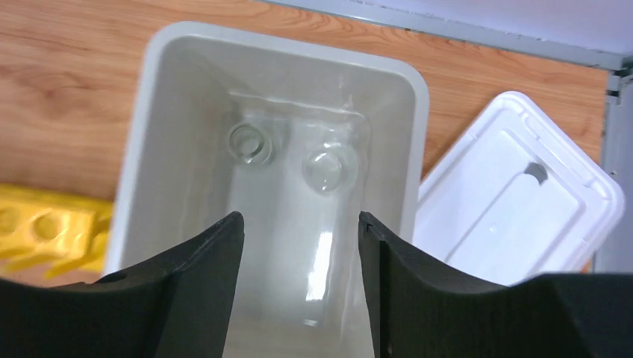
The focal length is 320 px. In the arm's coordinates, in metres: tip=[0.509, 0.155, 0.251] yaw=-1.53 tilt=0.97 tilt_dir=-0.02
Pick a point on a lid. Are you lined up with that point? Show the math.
Lid: at (522, 203)
Going straight down, the gripper lands at: (290, 212)
Offset right in the picture ≈ 0.291 m
Offset up in the picture ≈ 0.012 m
Picture right, in the arm's axes = (cos(yaw), sin(yaw)) = (cos(-1.53), sin(-1.53)) = (0.041, -0.999)
Picture up, in the arm's axes = (-sin(yaw), cos(yaw)) = (0.999, 0.041)
Move = offset right × picture right + offset up × picture up = 0.291 × (0.041, -0.999) + 0.012 × (0.999, 0.041) = (0.024, -0.290) m
Target = tip + move = (0.509, 0.155) + (0.024, -0.290) = (0.533, -0.135) m
Length of the move = √(0.024² + (-0.290)²) = 0.291 m
Lined up (within 0.02 m)? 0.291 ≥ 0.02, so no
